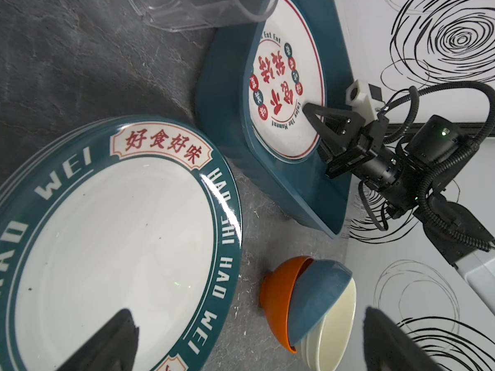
Question: Which way along the image's horizontal axis does the plate at (111, 229) need to go to meet the blue bowl at (321, 284)? Reply with left or right.
Answer: right

Question: From the camera's point of view, does the plate at (111, 229) need to move closer or farther to get to the orange bowl at (279, 281)?
Answer: farther

Question: Is the orange bowl at (279, 281) positioned on the right or on the left of the plate at (111, 229), as seen in the image?
Answer: right

Question: Is the plate at (111, 229) supposed to come closer to the camera or go farther from the camera to get to the blue bowl at (321, 284)?
Answer: farther

